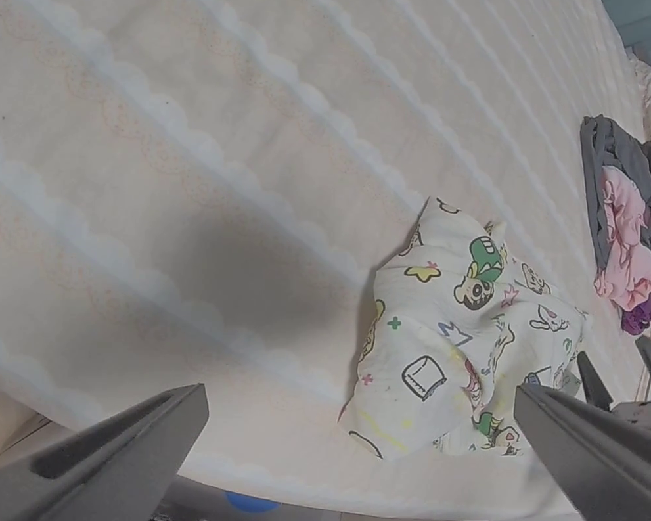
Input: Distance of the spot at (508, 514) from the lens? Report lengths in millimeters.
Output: 381
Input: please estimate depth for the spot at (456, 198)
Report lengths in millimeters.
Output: 288
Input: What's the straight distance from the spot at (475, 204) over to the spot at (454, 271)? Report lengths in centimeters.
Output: 11
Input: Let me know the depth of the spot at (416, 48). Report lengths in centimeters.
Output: 26
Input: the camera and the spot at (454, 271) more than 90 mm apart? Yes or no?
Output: yes
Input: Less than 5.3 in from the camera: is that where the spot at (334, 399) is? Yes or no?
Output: no
